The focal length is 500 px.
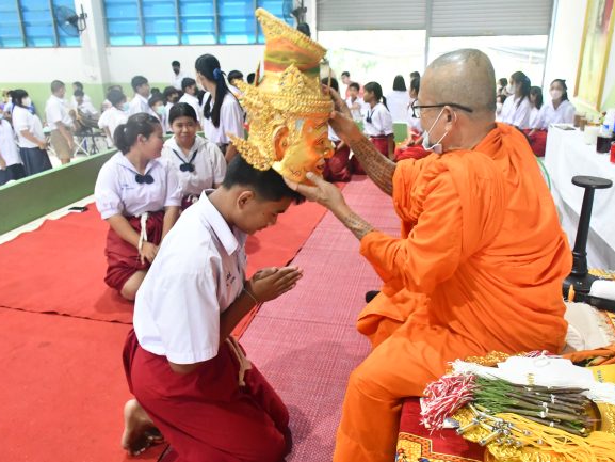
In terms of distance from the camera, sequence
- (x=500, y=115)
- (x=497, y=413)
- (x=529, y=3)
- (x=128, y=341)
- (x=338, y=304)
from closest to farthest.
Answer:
1. (x=497, y=413)
2. (x=128, y=341)
3. (x=338, y=304)
4. (x=500, y=115)
5. (x=529, y=3)

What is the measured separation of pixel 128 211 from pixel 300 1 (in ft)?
30.0

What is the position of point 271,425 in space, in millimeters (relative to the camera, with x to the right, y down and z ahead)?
(-145, 778, 1992)

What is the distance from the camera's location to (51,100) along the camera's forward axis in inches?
293

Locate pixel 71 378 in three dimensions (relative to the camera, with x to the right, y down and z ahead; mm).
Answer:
(-1252, 782, 2670)

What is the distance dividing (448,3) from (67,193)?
910cm

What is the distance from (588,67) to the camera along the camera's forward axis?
7149 mm

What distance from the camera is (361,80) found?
12070mm

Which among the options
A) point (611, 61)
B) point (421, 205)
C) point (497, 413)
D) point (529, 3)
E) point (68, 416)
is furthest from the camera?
point (529, 3)

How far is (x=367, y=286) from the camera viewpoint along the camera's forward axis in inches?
142

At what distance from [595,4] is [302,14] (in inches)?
238

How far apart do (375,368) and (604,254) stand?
2477mm

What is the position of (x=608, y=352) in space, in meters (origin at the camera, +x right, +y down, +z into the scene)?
(1.06, 0.43, 1.72)

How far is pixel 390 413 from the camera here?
170 cm

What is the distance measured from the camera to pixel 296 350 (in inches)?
112

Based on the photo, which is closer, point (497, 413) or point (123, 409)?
point (497, 413)

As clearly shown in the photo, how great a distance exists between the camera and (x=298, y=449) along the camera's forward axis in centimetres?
216

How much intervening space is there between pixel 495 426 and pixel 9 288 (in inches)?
142

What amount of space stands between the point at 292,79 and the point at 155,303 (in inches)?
33.1

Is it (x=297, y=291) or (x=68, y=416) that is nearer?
(x=68, y=416)

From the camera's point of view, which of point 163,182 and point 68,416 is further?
point 163,182

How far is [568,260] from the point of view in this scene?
66.3 inches

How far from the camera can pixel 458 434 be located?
4.56 feet
